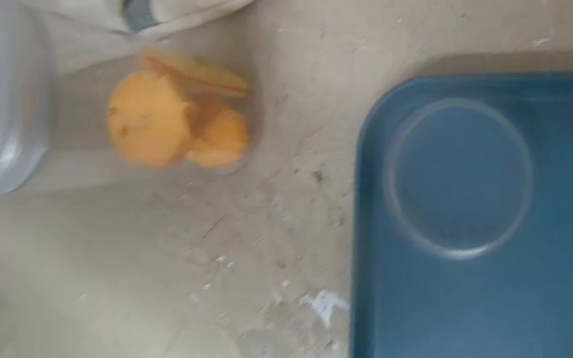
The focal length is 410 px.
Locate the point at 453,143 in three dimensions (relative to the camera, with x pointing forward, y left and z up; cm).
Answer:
(17.4, -7.6, 1.5)

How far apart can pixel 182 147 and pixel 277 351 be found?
117 millimetres

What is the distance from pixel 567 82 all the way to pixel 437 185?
6.8 centimetres

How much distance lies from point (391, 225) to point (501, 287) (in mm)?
57

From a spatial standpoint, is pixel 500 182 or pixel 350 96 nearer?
pixel 500 182

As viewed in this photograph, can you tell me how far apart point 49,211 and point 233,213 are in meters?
0.169

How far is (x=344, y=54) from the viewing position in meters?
0.207

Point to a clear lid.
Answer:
(461, 176)

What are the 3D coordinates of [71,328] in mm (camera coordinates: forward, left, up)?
(342, 147, -99)

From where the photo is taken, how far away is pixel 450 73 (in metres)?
0.176

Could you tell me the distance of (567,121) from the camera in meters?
0.145

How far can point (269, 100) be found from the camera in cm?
23.5

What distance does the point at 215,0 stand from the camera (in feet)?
0.784

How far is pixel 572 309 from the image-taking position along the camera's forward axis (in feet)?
0.483

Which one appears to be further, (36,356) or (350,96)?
(36,356)

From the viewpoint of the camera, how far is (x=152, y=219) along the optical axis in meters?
0.292

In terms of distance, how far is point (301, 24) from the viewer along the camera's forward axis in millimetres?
221

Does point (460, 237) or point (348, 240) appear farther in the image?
point (348, 240)
